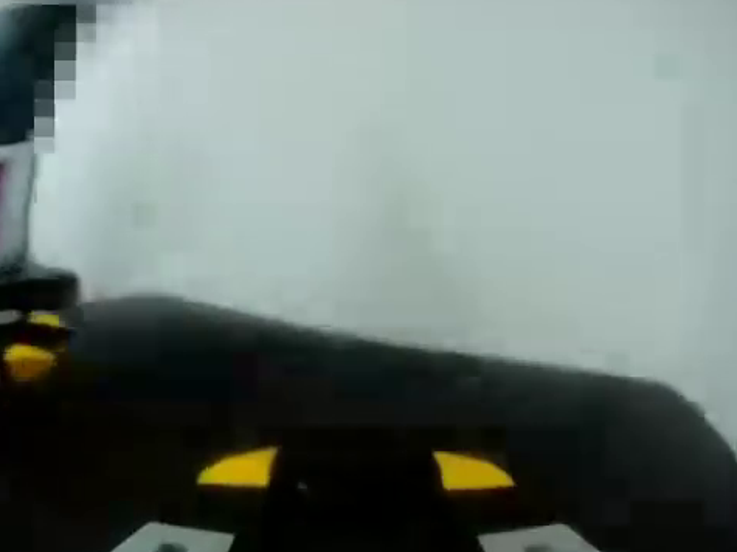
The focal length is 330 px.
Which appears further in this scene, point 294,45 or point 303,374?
point 294,45

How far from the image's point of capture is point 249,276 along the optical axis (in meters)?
0.651

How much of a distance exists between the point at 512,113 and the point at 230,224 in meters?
0.581

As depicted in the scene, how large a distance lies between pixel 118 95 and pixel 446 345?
1.322m

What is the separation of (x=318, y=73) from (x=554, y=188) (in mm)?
468

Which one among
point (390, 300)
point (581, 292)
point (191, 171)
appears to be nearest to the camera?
point (581, 292)

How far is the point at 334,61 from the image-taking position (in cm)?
53.2

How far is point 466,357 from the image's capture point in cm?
48.8

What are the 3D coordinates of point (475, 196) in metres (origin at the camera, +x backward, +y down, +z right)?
(-0.481, -0.126, 0.165)

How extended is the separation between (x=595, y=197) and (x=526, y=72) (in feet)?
0.753

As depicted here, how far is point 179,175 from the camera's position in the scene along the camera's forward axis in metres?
0.697

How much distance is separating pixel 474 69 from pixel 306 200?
1.250 ft

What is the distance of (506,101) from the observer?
1.441 feet

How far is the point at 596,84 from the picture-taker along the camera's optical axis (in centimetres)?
37.2

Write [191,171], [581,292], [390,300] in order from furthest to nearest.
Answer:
1. [191,171]
2. [390,300]
3. [581,292]

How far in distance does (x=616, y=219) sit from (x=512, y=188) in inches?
7.04

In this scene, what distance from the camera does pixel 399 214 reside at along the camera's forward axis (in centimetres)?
52.8

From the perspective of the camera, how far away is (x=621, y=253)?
0.401 metres

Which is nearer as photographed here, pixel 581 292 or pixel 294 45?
pixel 581 292

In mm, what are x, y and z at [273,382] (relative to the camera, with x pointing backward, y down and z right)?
(-347, 119, -107)

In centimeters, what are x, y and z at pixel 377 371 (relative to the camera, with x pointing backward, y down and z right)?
(-41.1, 12.3, 1.2)

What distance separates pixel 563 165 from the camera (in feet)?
1.382

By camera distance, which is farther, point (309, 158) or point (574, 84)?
point (309, 158)
